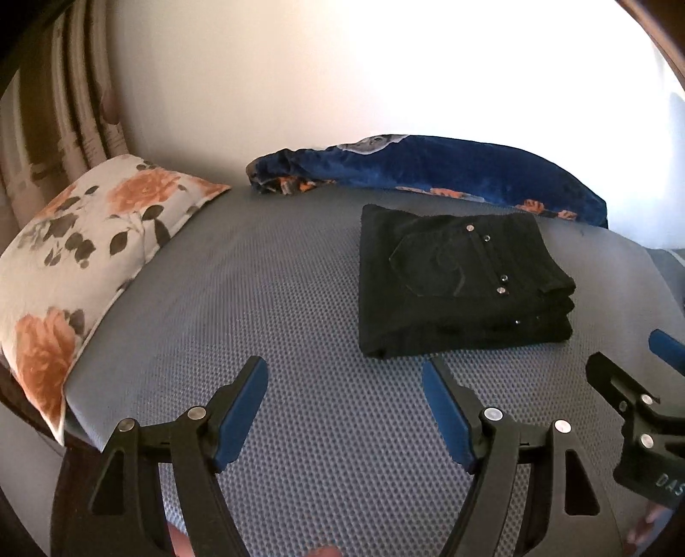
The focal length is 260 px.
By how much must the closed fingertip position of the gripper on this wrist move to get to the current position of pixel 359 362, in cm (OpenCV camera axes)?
(1.7, 3.5, 11.6)

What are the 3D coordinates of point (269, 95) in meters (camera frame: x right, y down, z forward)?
(-0.171, -0.451, 0.477)

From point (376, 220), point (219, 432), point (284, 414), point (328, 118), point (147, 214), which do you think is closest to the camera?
point (219, 432)

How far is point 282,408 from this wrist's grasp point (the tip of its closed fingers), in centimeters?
12.5

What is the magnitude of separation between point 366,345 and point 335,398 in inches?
2.21

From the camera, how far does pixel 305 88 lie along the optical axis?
0.456m

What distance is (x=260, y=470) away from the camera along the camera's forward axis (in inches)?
6.92

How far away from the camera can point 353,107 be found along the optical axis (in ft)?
1.538

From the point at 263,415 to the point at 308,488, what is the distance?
0.077 meters

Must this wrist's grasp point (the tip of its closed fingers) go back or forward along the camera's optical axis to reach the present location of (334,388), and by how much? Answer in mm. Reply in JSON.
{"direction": "forward", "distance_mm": 98}

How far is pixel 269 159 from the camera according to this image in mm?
503

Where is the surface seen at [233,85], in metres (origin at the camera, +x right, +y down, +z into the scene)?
(-0.266, -0.498, 0.463)

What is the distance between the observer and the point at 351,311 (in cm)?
29.3

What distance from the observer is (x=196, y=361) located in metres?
0.255

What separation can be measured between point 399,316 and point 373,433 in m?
0.112

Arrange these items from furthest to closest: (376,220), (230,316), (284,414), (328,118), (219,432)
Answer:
(328,118)
(376,220)
(230,316)
(284,414)
(219,432)

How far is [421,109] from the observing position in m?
0.437

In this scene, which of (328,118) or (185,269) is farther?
(328,118)

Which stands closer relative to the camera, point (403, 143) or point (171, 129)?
point (403, 143)

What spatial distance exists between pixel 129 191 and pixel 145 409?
0.473 m

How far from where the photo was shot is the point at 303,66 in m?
0.420

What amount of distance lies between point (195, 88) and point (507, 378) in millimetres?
872

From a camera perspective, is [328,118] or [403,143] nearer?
[403,143]

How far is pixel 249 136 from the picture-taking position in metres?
0.558

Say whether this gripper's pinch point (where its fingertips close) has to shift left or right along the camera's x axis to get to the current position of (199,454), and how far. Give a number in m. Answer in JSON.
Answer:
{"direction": "left", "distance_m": 0.039}

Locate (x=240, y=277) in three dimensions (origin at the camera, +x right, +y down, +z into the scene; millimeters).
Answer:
(-142, -17, 349)

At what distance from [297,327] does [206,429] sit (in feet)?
0.711
